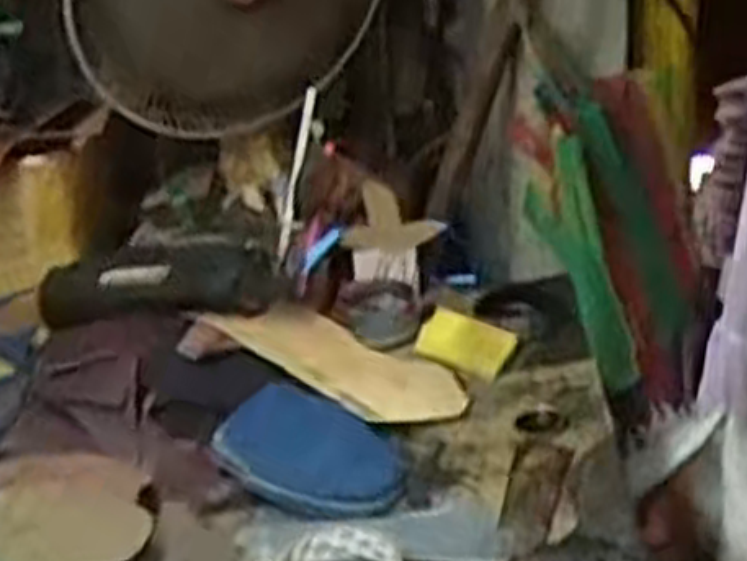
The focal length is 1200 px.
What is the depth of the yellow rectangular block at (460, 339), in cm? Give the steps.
Edges: (420, 326), (508, 363)
True size ≈ 8.9 cm
Size in pixels = √((508 - 420)² + (363 - 326)²) = 95 px
Distance from the camera = focal length · true size / size in pixels = 1200 · 8.9 / 95 = 112.4 cm
